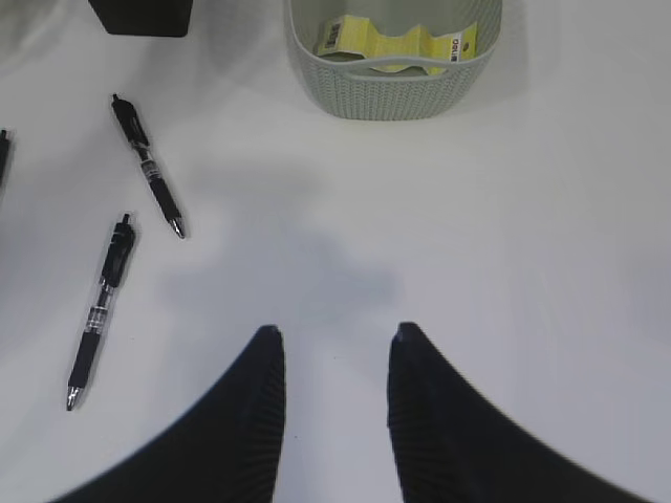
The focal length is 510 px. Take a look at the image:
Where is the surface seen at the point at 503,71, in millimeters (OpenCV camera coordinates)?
(145, -139, 453)

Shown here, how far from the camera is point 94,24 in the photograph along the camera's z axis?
1.572ft

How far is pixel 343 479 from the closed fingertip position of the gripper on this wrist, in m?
0.267

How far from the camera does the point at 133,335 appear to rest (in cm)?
38.2

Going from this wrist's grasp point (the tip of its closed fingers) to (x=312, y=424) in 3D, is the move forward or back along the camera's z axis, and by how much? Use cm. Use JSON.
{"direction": "forward", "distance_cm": 23.8}

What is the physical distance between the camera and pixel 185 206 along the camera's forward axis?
41.6cm

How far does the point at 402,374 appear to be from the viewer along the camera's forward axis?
0.100 metres

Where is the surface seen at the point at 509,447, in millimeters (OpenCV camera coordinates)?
(23, 30, 71)

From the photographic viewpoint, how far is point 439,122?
438mm

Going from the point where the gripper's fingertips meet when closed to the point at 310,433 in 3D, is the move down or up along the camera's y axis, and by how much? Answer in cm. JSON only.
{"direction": "down", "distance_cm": 11.4}

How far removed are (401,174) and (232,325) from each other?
179 millimetres

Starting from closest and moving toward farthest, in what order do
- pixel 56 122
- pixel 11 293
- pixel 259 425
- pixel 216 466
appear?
1. pixel 216 466
2. pixel 259 425
3. pixel 11 293
4. pixel 56 122

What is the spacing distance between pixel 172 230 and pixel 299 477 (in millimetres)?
206

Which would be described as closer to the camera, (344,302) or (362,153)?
(344,302)

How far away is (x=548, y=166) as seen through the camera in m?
0.421

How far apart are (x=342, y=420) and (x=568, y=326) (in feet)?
0.580

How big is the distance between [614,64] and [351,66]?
0.256 metres

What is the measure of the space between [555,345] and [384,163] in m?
0.189

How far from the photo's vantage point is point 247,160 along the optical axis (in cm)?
42.9

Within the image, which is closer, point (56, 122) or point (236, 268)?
point (236, 268)

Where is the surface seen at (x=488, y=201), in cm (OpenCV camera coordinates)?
(12.0, -2.3, 41.1)

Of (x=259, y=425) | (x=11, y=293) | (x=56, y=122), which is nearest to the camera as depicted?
(x=259, y=425)

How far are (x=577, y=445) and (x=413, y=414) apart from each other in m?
0.319

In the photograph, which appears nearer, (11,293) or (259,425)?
(259,425)

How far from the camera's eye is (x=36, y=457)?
1.169 ft

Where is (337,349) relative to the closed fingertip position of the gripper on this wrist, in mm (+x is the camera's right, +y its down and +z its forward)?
(1, 61, 253)

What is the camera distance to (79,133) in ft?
1.445
